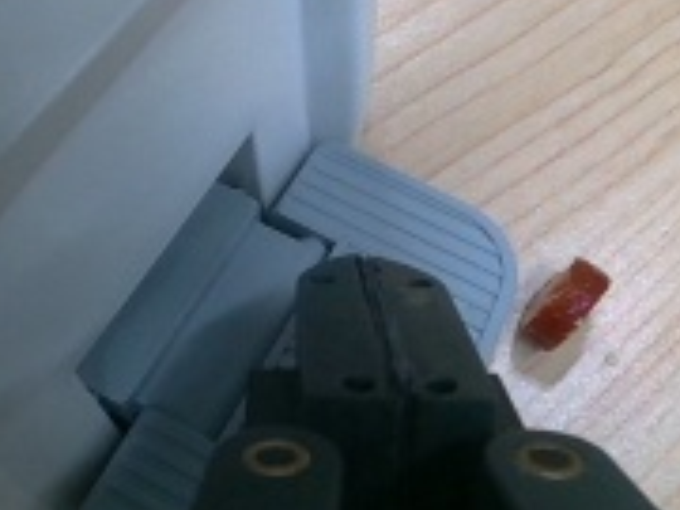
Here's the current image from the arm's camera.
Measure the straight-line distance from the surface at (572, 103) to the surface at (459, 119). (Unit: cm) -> 2.0 cm
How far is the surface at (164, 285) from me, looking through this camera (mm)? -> 99 mm
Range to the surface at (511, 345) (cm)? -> 12.4 cm
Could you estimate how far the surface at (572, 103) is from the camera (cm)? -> 14.7 cm
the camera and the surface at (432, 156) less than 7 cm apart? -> No
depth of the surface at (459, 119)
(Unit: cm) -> 14.5 cm
